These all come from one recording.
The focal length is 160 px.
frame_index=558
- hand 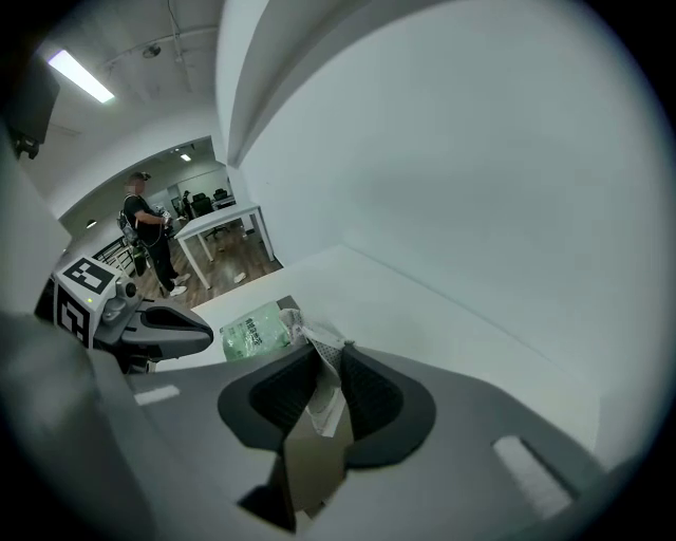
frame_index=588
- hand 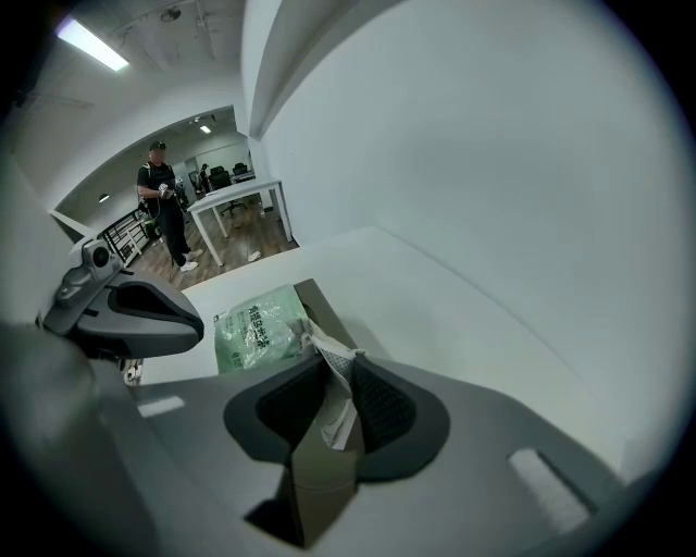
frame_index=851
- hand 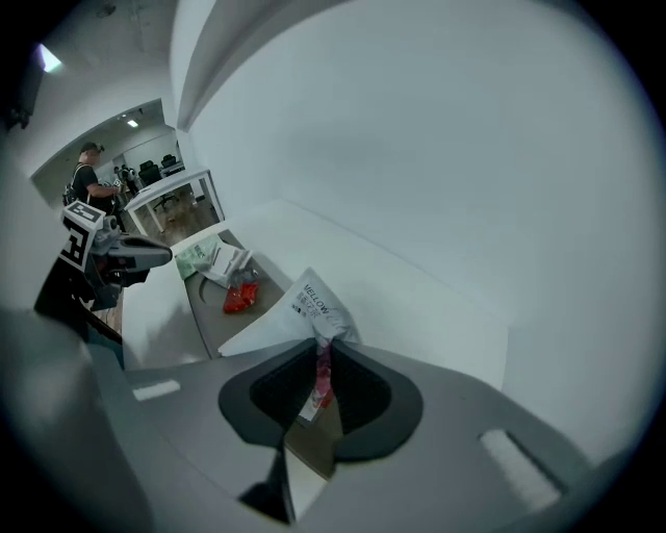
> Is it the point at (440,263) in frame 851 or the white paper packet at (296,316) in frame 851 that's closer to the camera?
the white paper packet at (296,316) in frame 851
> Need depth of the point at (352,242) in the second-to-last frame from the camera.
401 mm
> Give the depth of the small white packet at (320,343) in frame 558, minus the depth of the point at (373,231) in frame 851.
-271 mm
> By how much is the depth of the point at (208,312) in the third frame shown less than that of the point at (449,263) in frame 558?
96 mm
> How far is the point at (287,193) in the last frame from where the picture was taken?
542 mm
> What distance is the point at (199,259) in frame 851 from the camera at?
218 mm
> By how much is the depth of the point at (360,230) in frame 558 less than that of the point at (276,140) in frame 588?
718 mm
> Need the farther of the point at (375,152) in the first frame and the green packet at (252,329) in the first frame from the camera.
the point at (375,152) in the first frame
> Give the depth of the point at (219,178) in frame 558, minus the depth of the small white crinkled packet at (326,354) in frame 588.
3772 mm
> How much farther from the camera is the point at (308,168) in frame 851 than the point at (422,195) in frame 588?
113 mm
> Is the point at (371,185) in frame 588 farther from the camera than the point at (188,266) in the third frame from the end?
no
